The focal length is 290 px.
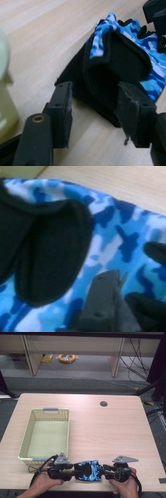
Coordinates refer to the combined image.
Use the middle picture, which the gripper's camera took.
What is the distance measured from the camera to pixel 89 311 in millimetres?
73

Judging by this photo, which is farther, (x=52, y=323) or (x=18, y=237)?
(x=18, y=237)

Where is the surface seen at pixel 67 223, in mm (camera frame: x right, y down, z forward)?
(-7, -12, 141)

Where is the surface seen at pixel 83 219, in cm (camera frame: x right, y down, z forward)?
(0.1, -1.3, 13.4)

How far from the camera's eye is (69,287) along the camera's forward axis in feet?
0.418

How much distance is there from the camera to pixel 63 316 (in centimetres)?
11.4

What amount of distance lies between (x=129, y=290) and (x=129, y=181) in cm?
9.9

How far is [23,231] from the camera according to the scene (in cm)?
14.9

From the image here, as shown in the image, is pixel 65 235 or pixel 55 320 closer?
pixel 55 320

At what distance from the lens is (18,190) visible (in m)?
0.151

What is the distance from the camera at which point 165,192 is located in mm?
171

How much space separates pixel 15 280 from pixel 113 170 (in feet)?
0.341

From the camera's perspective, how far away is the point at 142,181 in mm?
185

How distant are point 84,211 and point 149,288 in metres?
0.052

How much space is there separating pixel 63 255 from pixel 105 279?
0.165 ft

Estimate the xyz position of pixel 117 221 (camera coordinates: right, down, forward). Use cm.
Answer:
(1.6, -1.3, 13.2)

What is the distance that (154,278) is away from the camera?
99 mm

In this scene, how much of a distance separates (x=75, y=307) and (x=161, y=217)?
57mm

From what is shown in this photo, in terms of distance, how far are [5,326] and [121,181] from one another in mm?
115

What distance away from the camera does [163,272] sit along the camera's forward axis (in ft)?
0.318

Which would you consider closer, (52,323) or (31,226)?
(52,323)
